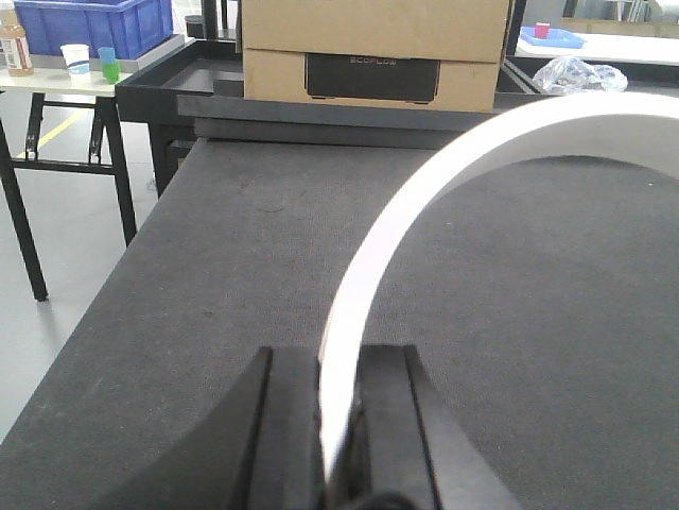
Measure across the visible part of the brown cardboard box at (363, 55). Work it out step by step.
Physical size ≈ 45.8 cm
Edges: (244, 55), (500, 55)
Apparent size = 500 − 244 = 256 px
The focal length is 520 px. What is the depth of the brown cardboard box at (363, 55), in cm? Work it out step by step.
Distance = focal length × physical size / apparent size = 520 × 45.8 / 256 = 93.0 cm
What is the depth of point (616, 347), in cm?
54.9
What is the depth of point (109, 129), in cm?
145.6
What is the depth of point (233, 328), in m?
0.551
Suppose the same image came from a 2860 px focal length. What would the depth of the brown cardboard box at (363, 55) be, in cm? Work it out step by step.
Distance = focal length × physical size / apparent size = 2860 × 45.8 / 256 = 511.7 cm
